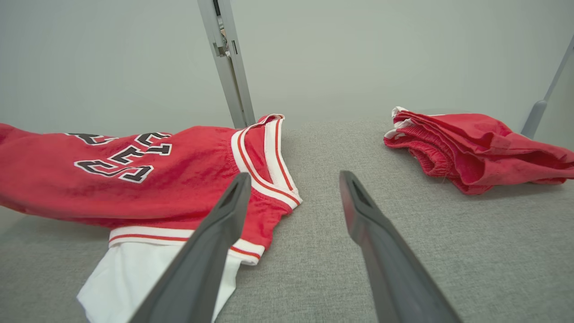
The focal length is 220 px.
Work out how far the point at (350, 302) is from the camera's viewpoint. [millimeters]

158 mm

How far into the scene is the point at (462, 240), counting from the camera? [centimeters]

18.5 cm

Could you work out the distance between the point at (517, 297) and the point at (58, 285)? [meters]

0.377 m

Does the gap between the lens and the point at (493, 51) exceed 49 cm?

yes

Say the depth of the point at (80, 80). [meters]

0.666 m

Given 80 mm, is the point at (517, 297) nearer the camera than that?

no

